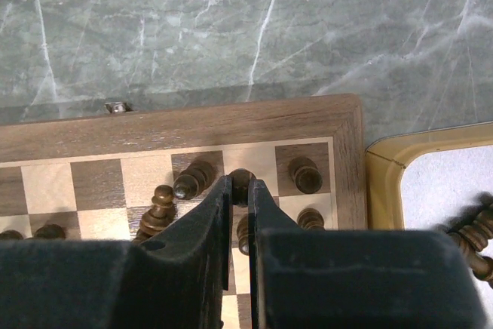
In a straight line, how far is the chessboard at (157, 121) from the fingertips?

7.5 centimeters

